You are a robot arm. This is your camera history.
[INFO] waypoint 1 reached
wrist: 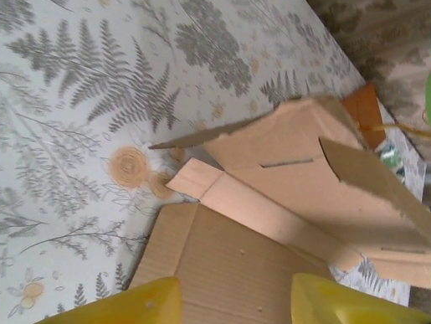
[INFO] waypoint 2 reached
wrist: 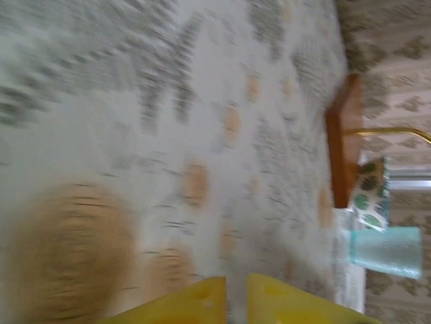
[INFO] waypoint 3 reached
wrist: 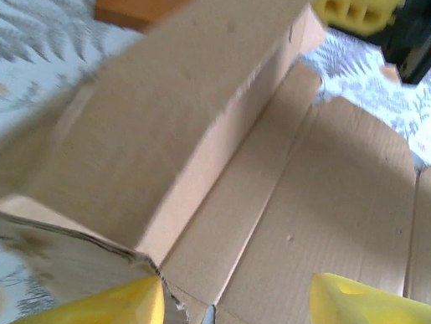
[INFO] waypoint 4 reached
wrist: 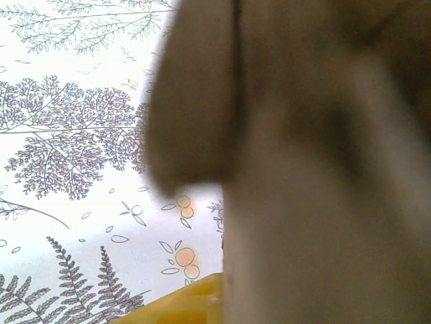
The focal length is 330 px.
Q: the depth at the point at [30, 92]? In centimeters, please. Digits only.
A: 21.5
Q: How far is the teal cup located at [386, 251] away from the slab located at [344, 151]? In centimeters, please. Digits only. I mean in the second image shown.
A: 21.2
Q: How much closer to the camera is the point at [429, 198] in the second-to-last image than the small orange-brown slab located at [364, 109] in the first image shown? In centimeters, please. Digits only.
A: 22.0
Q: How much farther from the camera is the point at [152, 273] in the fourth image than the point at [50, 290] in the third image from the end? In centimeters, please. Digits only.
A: 11.3
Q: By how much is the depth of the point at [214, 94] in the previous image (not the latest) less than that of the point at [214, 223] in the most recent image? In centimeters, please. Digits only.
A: 11.2
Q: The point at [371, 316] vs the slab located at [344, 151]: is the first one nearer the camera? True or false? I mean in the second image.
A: True.
